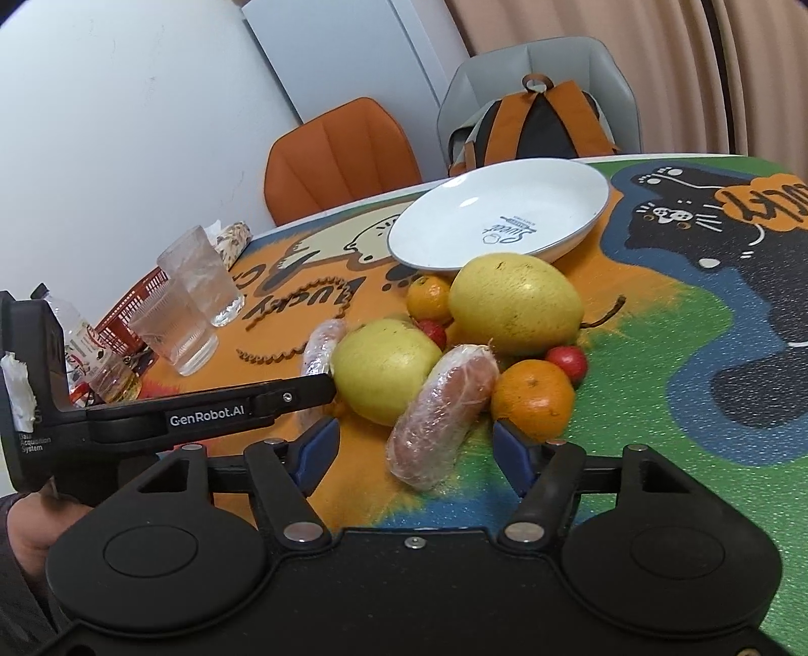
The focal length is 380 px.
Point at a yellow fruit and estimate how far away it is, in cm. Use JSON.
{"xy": [511, 302], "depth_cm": 19.9}
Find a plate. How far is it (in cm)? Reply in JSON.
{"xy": [543, 206], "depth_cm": 34.9}
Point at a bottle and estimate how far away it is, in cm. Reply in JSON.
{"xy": [102, 367], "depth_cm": 39.3}
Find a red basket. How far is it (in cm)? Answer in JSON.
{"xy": [113, 329], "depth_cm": 51.3}
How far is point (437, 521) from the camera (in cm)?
17.5
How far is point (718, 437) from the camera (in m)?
0.14
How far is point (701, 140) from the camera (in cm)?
101.2
